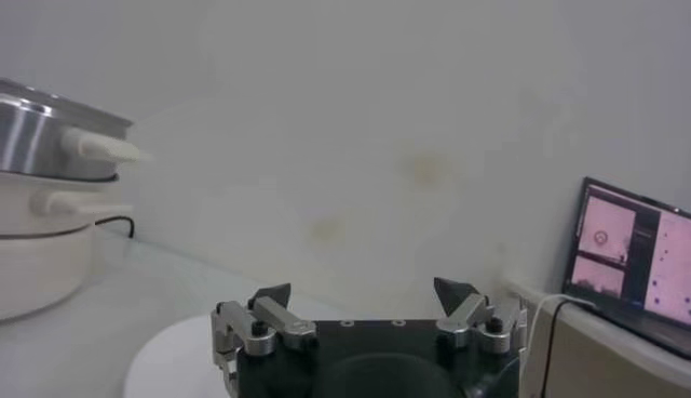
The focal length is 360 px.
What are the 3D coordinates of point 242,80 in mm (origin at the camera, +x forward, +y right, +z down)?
(698, -209, -246)

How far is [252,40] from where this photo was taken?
69.8 centimetres

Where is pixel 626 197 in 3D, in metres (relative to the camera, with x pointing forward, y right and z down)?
(0.753, 0.595, -0.017)

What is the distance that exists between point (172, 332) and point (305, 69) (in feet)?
1.73

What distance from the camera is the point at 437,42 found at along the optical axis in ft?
2.33

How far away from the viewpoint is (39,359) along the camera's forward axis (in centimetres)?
31.2

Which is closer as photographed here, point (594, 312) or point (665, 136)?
point (594, 312)

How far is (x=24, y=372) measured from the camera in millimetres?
293

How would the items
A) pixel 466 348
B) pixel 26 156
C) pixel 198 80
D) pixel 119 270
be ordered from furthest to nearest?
pixel 198 80
pixel 119 270
pixel 26 156
pixel 466 348

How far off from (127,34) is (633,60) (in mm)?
1040

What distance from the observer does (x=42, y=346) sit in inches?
12.92

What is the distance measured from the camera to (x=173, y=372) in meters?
0.33

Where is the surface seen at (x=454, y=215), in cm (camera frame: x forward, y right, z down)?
(73.1, 21.7, 2.1)

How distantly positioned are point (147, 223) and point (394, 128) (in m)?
0.53

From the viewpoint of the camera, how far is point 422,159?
0.72 m

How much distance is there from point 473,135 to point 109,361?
686mm

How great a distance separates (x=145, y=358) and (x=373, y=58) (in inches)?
24.46

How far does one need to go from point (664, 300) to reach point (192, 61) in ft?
3.54

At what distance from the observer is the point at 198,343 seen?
0.39 metres

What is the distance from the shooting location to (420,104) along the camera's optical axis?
0.71 m

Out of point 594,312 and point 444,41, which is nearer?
point 594,312

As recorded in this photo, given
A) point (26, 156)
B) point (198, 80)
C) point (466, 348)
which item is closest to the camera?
point (466, 348)

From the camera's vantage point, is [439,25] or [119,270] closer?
[119,270]
